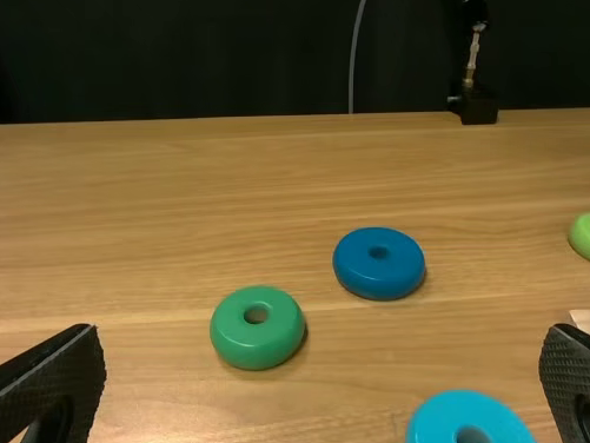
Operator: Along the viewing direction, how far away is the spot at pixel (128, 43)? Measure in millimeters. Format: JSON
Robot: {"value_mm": 617}
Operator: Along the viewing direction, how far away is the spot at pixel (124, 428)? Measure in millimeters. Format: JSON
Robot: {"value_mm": 252}
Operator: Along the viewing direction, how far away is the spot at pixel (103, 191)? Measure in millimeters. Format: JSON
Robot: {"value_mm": 455}
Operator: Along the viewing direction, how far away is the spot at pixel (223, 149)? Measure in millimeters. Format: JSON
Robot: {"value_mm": 526}
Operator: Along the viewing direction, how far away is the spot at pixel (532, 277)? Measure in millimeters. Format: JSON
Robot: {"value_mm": 339}
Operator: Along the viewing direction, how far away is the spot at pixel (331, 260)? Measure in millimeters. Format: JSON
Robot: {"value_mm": 361}
